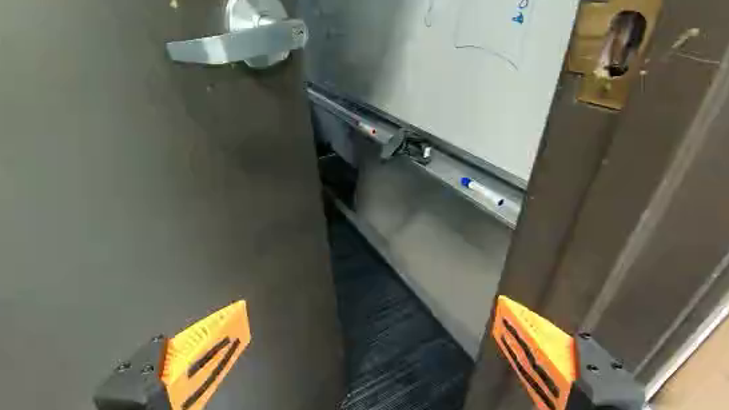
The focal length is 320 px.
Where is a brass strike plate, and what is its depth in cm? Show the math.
Position in the image: (620, 40)
Opposite edges: (577, 20), (648, 42)
Size in the image = √((648 - 577)² + (42 - 20)²) = 74 px
Physical size ≈ 4.4 cm
Distance from the camera = focal length · physical size / size in the image = 320 · 4.4 / 74 = 19.0 cm
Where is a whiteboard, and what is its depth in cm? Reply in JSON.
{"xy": [505, 20], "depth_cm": 55.8}
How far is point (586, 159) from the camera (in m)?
0.213
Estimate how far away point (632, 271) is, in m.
0.210
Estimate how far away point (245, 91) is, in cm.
39.8
